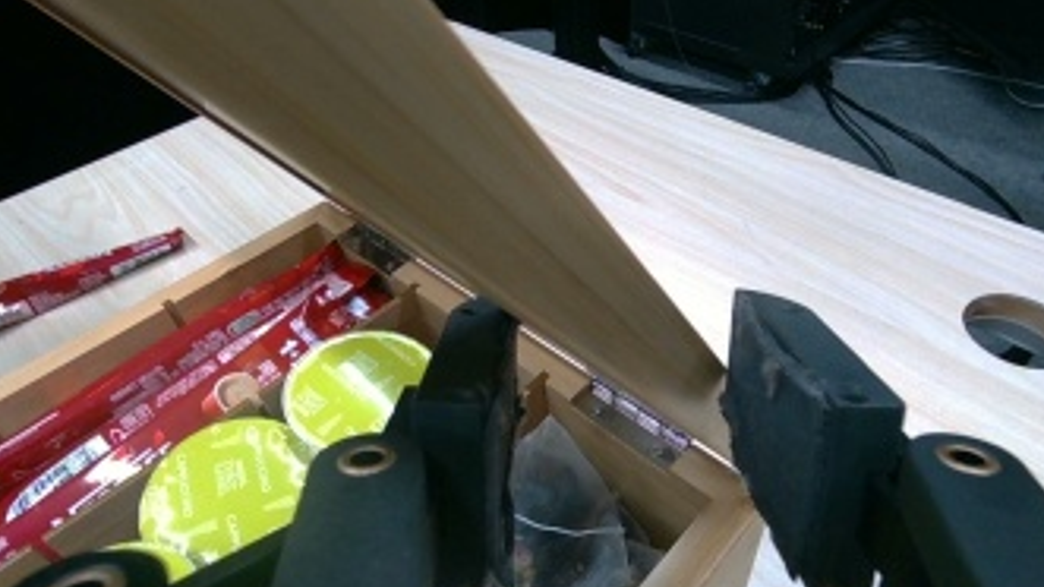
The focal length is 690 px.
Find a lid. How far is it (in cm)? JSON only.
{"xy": [269, 17], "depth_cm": 4.3}
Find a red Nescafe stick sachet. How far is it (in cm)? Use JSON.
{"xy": [33, 291], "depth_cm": 37.5}
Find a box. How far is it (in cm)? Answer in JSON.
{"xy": [679, 487], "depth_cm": 20.0}
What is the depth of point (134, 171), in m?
0.485
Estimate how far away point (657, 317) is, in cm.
8.7
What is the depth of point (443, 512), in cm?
7.2
